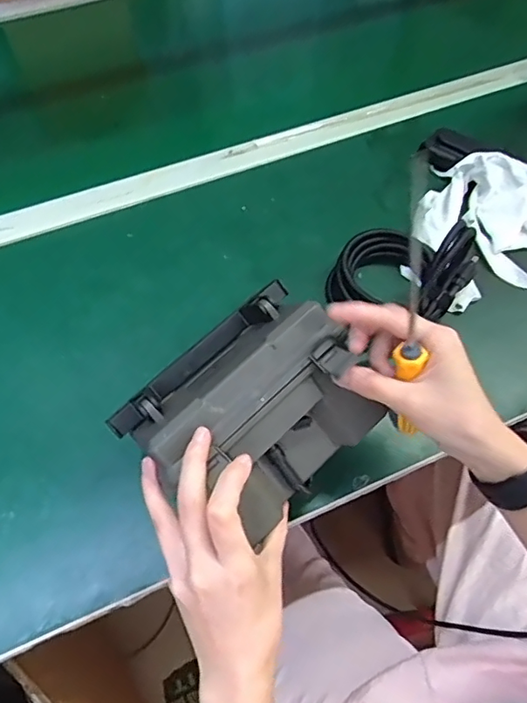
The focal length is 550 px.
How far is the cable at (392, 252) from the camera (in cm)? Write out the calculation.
Edges: (330, 270), (476, 269)
Real span ≈ 14.7 cm
Span in pixels = sqrt((476 - 330)^2 + (270 - 269)^2) = 146 px
Depth = focal length * real span / span in pixels = 550 * 14.7 / 146 = 55.4 cm
